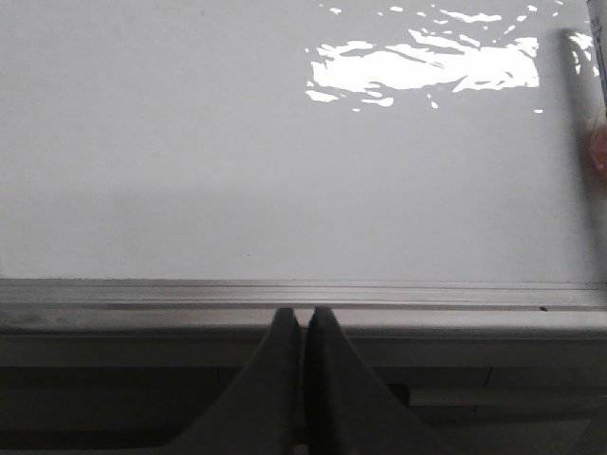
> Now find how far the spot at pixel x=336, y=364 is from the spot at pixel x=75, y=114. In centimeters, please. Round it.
~16 cm
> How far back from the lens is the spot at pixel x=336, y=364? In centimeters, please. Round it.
~9 cm
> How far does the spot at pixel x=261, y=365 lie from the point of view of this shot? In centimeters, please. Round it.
~8 cm
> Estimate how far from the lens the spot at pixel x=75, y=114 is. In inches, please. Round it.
~8 in
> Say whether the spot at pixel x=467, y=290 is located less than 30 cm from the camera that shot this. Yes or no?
yes
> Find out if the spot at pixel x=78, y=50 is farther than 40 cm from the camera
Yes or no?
no
